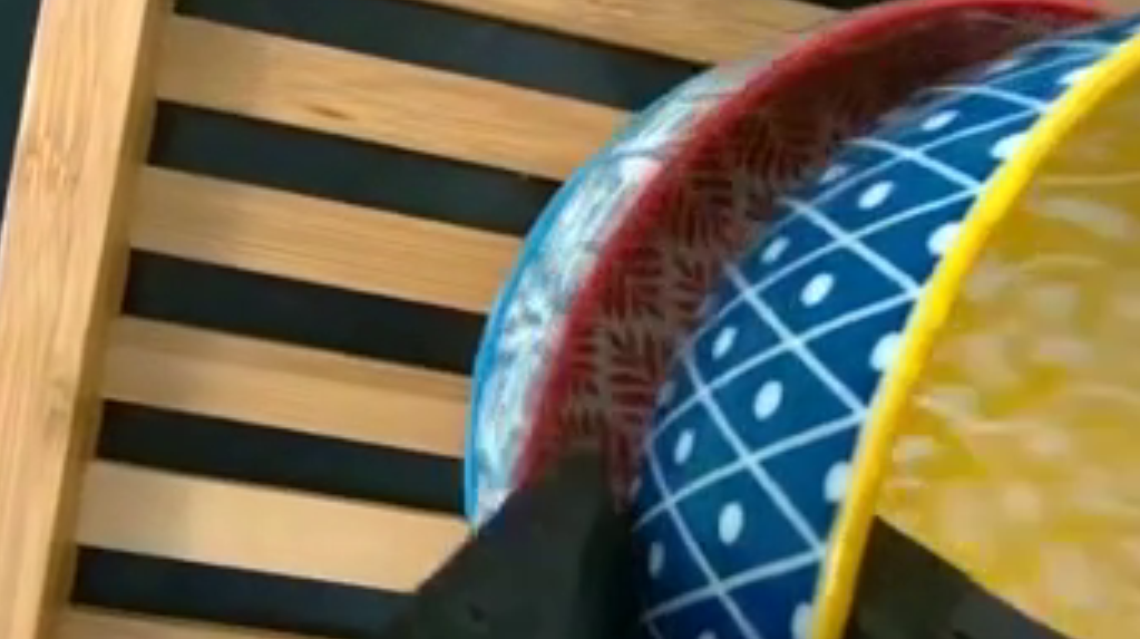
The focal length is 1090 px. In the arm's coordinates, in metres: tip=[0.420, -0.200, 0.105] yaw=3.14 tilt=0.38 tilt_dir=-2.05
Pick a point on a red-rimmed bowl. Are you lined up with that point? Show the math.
Red-rimmed bowl: pixel (640, 322)
Where the gripper would land: (532, 391)
Error right in the image ≈ -0.001 m
Error up in the image ≈ 0.016 m
Image right, in the arm's axes = (cos(yaw), sin(yaw)) = (cos(3.14), sin(3.14)) = (-1.000, 0.002)
Image up, in the arm's axes = (-sin(yaw), cos(yaw)) = (-0.002, -1.000)
Move = error right * image right + error up * image up = -0.001 * (-1.000, 0.002) + 0.016 * (-0.002, -1.000) = (0.001, -0.016) m
Target = tip + move = (0.420, -0.200) + (0.001, -0.016) = (0.421, -0.216) m
Length of the move = sqrt(0.001^2 + (-0.016)^2) = 0.016 m
Lined up (within 0.02 m)? 0.016 < 0.02, so yes
